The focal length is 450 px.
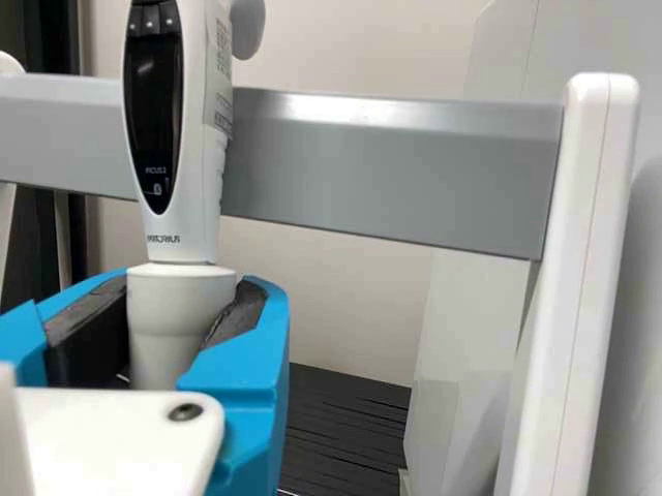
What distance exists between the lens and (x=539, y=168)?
0.144 m

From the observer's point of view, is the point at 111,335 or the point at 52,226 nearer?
the point at 111,335

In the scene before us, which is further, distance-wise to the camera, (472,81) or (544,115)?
(472,81)

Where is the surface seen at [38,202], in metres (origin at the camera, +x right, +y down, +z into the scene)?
(-0.666, -0.107, 1.043)

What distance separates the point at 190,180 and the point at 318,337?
0.897 meters

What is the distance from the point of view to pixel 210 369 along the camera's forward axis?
80 mm

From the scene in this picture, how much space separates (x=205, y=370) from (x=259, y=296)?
4.0cm

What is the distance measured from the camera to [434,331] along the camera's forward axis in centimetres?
42.3

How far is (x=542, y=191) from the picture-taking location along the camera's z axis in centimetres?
14.3

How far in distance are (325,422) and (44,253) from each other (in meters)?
0.836

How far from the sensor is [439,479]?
0.359m

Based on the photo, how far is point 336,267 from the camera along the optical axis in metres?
0.937

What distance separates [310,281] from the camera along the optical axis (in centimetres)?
96.2

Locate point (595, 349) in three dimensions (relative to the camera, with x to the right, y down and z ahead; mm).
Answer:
(76, 29, 131)

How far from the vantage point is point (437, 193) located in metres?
0.153

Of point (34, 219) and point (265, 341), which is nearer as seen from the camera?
point (265, 341)

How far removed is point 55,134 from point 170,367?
145 millimetres
